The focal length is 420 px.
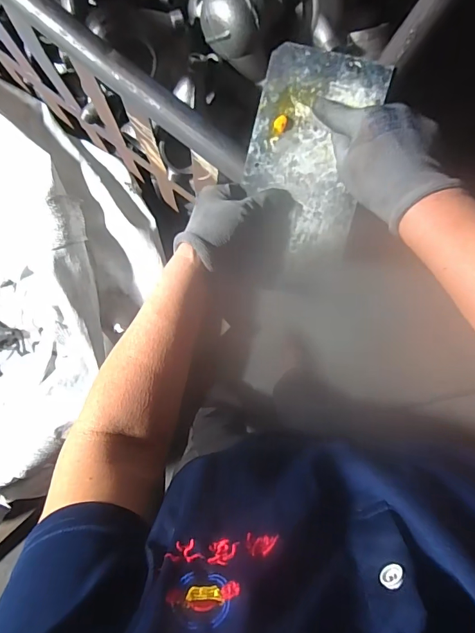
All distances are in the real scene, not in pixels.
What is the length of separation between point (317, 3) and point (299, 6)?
27mm

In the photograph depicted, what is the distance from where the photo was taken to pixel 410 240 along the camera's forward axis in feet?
1.181

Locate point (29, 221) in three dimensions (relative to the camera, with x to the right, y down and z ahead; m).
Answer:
(-0.528, -0.234, 1.009)

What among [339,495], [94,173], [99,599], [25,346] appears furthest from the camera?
[25,346]

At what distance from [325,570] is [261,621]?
1.83 inches

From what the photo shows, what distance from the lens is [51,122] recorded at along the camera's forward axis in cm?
83.4

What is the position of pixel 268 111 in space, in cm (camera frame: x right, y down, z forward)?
(2.6, -20.1, 43.4)

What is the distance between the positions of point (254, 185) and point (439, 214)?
0.577ft

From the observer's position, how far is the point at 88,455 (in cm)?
28.8

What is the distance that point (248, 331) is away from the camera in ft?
3.732

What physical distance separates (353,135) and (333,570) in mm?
331

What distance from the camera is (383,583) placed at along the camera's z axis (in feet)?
0.633

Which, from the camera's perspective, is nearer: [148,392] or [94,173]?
[148,392]

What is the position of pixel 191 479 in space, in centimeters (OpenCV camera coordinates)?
(-3.3, 10.9, 26.8)

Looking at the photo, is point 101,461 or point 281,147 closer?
point 101,461

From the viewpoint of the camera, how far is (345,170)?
1.278 ft

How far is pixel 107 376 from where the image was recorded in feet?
1.092

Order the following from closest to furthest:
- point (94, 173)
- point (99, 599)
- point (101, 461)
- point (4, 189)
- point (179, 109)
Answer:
1. point (99, 599)
2. point (101, 461)
3. point (179, 109)
4. point (94, 173)
5. point (4, 189)

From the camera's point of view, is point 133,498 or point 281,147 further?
point 281,147

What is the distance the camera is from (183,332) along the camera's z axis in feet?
1.208

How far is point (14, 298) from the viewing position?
1032 mm

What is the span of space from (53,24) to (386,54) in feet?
1.076

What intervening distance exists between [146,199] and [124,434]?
2.334ft
